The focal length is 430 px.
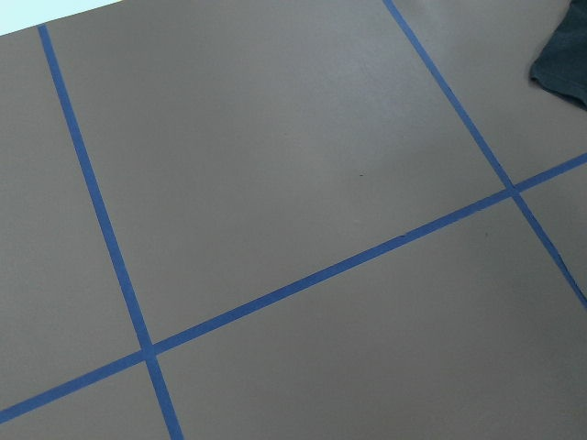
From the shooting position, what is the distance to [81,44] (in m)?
0.486

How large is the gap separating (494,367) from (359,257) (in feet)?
0.526

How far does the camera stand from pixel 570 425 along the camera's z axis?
384mm

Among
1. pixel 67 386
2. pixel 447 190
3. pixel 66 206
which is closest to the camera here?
pixel 67 386

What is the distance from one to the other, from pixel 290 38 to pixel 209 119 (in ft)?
0.476

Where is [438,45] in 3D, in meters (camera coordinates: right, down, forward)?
(0.176, -0.216, 0.518)

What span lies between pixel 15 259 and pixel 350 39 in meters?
0.433

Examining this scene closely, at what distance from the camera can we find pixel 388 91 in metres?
0.492

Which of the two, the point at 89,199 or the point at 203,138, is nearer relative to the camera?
the point at 89,199

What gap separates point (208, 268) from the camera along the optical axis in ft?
1.352

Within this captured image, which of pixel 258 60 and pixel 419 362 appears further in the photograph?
pixel 258 60

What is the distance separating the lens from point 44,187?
429mm

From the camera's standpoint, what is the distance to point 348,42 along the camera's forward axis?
511 mm

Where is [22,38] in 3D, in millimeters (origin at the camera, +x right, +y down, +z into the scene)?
(-311, -211, 485)

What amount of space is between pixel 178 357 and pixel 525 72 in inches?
19.86

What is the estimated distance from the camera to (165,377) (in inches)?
14.87

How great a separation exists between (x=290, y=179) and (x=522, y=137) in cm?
27.0

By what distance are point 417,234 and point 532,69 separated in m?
0.264

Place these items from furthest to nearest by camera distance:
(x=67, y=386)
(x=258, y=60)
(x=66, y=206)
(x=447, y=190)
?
1. (x=258, y=60)
2. (x=447, y=190)
3. (x=66, y=206)
4. (x=67, y=386)

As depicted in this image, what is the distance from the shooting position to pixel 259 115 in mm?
471

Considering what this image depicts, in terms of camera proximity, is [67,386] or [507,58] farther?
[507,58]

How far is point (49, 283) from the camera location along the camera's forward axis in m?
0.398

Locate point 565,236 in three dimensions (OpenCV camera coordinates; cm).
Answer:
(28.4, 1.4, 44.6)
